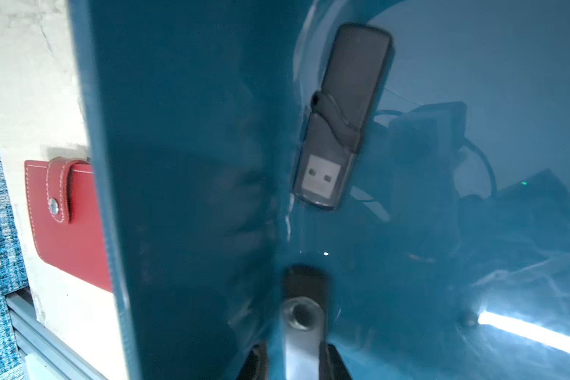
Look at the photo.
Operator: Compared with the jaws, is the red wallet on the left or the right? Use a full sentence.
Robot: The side of the gripper that the red wallet is on is the left.
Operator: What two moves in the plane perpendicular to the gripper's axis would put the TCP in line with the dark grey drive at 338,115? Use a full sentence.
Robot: The alignment correction needed for the dark grey drive at 338,115 in the gripper's frame is 0.013 m right and 0.079 m up.
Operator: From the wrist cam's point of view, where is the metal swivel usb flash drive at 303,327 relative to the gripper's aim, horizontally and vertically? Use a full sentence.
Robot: To aim the arm at the metal swivel usb flash drive at 303,327, jog it 0.003 m right and 0.009 m up.
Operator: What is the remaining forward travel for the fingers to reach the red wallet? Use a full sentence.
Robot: Looking down the gripper's axis, the fingertips are behind the red wallet by 0.070 m.
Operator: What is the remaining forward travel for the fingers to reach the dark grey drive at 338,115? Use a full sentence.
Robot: Projected onto the approach axis, the distance from the fingertips to the dark grey drive at 338,115 comes to 0.019 m.
